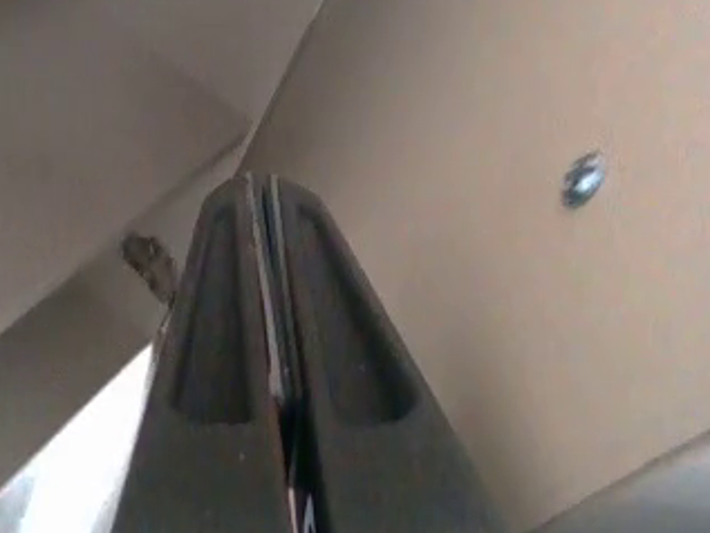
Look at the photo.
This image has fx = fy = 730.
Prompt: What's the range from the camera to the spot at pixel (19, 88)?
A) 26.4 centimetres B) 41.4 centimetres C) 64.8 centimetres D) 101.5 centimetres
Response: B) 41.4 centimetres

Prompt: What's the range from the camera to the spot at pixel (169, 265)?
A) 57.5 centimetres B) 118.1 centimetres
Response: A) 57.5 centimetres

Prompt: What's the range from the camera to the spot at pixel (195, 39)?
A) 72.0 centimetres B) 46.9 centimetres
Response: B) 46.9 centimetres

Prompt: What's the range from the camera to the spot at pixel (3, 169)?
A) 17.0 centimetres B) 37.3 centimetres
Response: B) 37.3 centimetres

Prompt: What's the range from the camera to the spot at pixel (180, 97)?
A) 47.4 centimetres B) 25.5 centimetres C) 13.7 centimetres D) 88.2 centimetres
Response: A) 47.4 centimetres

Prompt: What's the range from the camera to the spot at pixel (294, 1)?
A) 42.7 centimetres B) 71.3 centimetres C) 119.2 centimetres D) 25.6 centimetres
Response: A) 42.7 centimetres

